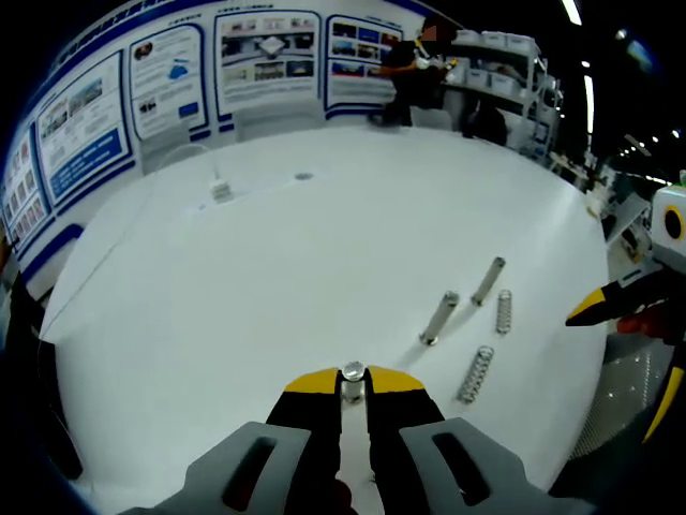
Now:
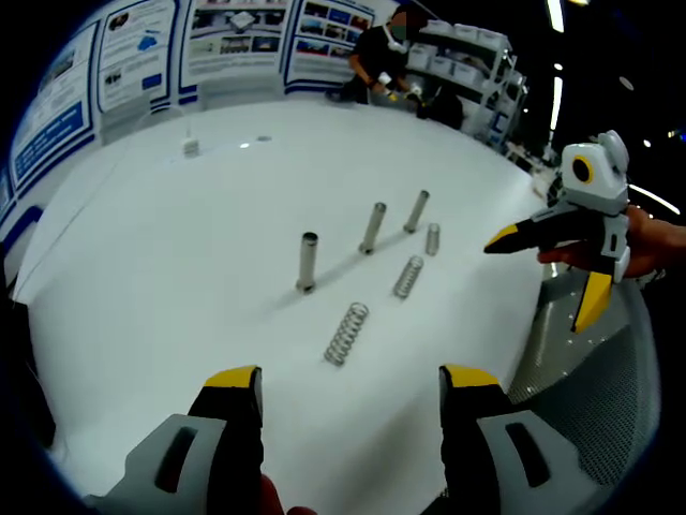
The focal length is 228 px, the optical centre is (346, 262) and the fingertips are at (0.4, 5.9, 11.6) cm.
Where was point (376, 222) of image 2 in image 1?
[445, 314]
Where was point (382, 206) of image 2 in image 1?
[451, 296]
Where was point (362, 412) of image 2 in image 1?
out of view
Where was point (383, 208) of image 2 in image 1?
[454, 301]
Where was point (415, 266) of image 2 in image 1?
[485, 358]
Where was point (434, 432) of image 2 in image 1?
out of view
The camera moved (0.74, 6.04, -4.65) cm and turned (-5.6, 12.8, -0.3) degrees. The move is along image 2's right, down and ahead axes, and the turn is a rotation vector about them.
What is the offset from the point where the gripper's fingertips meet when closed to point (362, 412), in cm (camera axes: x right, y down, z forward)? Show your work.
Match in image 1: out of view, so can't triangulate
Depth ~ 13.3 cm
Right of the camera ~ 1.1 cm
Down from the camera ~ 10.4 cm
Offset = (right, down, depth) - fingertips = (1.1, 10.4, 13.3) - (0.4, 5.9, 11.6) = (0.7, 4.5, 1.7) cm
Between the fingers? no
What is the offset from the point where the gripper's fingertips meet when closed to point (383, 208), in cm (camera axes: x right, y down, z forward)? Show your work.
Match in image 1: (454, 301)
Lens distortion: small
Without the rotation = (454, 301) rotated by (5.6, -12.8, 0.3) degrees = (396, 277)
Parallax in y = 277 - 208 = 69 px
Pixels from centre = 277 - 262 = 15 px
Depth = (focal length * move down - pixels from centre * move ahead) / parallax = (228 * 6.04 - 15 * (-4.65)) / 69 = (1377.12 - (-69.75)) / 69 = 1446.87 / 69 = 21.0 cm
Right of the camera ~ 3.5 cm
Down from the camera ~ -5.1 cm
Offset = (right, down, depth) - fingertips = (3.5, -5.1, 21.0) - (0.4, 5.9, 11.6) = (3.1, -11.0, 9.4) cm
Between the fingers? no
